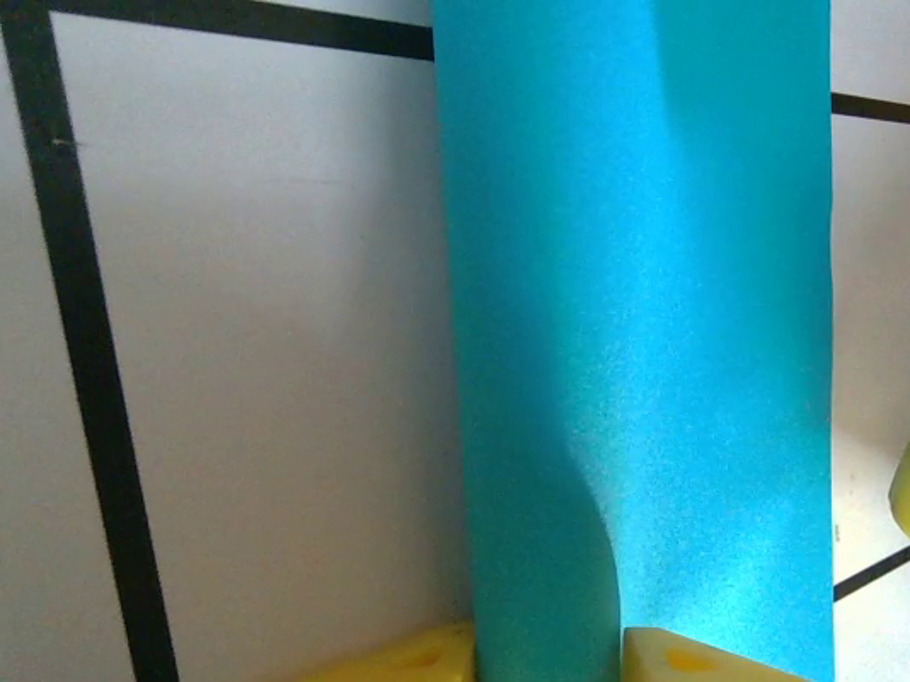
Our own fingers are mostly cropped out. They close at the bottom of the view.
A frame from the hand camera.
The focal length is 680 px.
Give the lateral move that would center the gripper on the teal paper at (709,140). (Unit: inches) Right by 0.9 inches.
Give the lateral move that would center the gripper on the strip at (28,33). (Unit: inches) Left by 1.9 inches.
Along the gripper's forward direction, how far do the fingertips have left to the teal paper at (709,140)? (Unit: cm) 3.7 centimeters.
